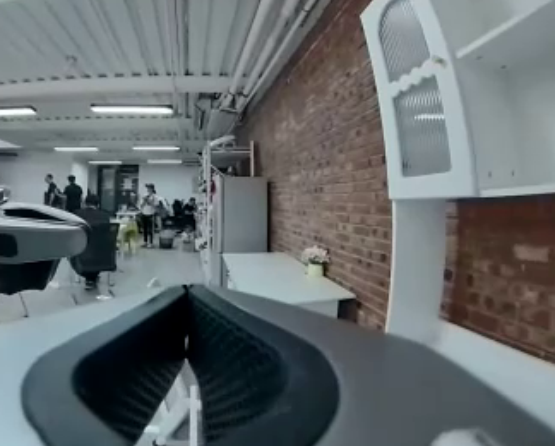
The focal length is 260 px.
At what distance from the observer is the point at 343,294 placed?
1556mm

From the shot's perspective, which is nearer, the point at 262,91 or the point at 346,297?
the point at 346,297

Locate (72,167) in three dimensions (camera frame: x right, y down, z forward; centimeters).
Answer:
(-382.8, -91.7, 383.0)

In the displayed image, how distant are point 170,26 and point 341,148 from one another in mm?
1807

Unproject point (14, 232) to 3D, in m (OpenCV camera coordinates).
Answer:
(-0.184, 0.019, 0.128)

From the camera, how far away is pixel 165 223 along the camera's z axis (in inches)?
192.79

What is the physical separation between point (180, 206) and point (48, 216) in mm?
5062

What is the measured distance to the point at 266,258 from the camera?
2.39 metres

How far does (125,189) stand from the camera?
14.938 feet

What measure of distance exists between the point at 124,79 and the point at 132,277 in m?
2.90

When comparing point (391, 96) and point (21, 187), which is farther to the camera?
point (21, 187)

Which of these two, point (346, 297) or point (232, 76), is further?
point (232, 76)

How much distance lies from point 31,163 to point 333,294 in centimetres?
549.8

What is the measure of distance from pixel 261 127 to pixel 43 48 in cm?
281.9

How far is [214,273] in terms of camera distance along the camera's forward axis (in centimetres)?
298.8

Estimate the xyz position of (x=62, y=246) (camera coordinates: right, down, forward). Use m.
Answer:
(-0.158, 0.026, 0.156)

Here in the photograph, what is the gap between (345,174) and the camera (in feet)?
5.33

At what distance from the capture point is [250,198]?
9.247 feet

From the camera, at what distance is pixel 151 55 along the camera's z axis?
2277mm

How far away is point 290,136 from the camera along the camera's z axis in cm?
234.3

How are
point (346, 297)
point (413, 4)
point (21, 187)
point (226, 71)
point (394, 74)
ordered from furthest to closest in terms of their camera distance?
point (21, 187) → point (226, 71) → point (346, 297) → point (394, 74) → point (413, 4)

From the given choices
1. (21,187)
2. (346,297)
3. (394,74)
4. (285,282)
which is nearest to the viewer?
(394,74)

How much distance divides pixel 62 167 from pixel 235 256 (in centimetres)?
407.0
